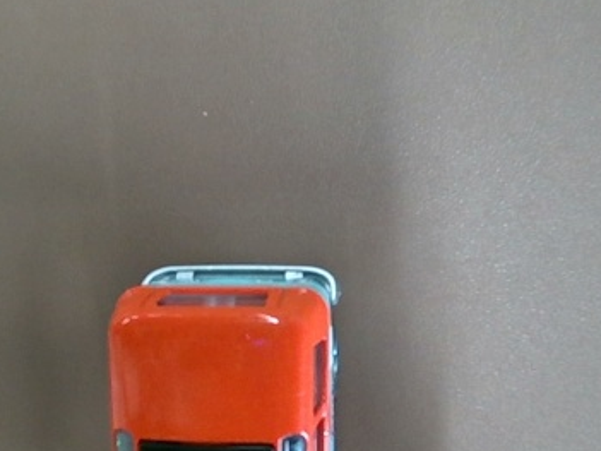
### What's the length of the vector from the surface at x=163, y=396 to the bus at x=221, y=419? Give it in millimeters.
~12 mm

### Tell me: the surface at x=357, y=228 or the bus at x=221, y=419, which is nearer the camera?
The bus at x=221, y=419

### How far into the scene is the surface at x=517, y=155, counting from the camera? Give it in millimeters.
~177 mm

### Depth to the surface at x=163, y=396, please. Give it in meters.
~0.126 m

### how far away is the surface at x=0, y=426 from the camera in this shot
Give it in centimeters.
~18.8 cm

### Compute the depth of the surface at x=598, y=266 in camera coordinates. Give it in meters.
~0.176 m

